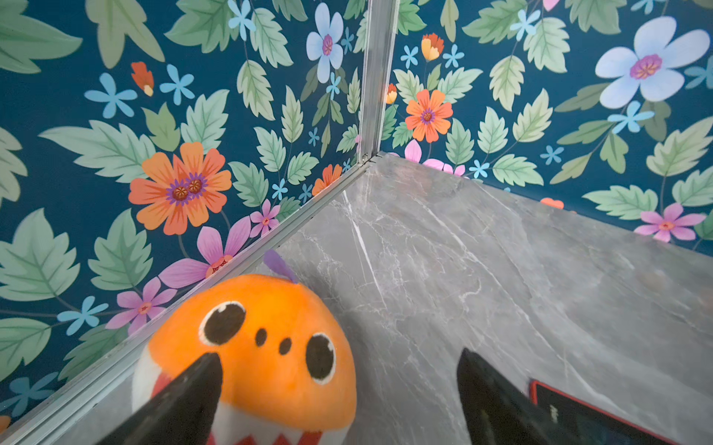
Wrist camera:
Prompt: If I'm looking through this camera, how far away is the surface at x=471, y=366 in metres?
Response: 0.086 m

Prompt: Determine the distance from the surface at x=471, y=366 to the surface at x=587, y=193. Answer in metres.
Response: 0.445 m

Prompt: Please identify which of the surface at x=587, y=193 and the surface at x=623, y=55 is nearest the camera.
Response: the surface at x=623, y=55

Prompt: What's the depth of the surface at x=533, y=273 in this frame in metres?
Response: 0.292 m

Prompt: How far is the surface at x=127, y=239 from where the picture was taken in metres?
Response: 0.230 m

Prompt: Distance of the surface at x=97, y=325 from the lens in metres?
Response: 0.235 m

